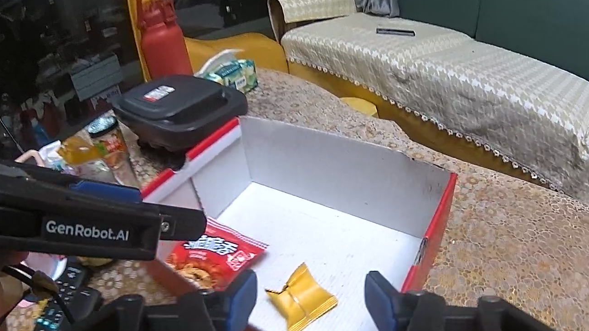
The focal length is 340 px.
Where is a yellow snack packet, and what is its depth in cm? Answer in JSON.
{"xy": [302, 300], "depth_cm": 31.8}
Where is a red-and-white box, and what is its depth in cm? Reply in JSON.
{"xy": [347, 207], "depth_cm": 41.6}
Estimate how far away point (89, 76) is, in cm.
205.5
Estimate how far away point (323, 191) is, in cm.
42.3
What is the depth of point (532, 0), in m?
1.015
